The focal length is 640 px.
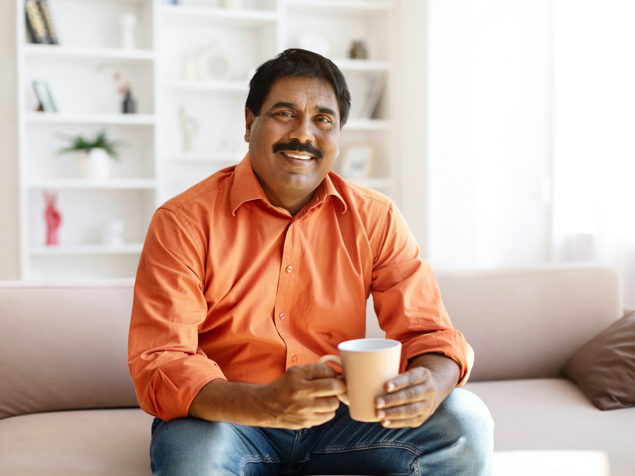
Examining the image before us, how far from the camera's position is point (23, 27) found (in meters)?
3.40

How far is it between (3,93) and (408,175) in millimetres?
2381

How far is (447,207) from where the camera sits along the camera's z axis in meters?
3.76

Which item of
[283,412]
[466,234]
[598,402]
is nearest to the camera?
[283,412]

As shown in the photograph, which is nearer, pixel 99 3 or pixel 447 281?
pixel 447 281

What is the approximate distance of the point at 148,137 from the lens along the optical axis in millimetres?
3752

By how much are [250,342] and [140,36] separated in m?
3.00

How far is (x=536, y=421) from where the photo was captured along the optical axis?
1.53m

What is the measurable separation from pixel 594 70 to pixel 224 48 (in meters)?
2.14

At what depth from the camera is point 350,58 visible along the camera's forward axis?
4.20m

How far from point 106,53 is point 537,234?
101 inches

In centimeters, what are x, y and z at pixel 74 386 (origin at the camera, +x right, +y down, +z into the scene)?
(-61, 37, 160)

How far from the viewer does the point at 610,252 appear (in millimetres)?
2861

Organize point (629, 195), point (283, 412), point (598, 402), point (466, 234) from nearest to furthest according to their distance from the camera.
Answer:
point (283, 412), point (598, 402), point (629, 195), point (466, 234)

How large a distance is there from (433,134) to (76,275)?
7.50 feet

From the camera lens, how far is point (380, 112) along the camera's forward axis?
420 cm

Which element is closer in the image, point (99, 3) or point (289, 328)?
point (289, 328)

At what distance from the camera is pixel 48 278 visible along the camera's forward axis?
12.2 feet

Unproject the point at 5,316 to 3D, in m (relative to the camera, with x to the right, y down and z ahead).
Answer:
(-0.78, 0.20, 1.59)

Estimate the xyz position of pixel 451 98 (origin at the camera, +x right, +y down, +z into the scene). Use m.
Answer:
(0.78, -0.81, 3.70)

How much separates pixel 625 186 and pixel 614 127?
10.9 inches

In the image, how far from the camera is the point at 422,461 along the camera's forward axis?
120 cm

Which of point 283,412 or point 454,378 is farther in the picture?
point 454,378
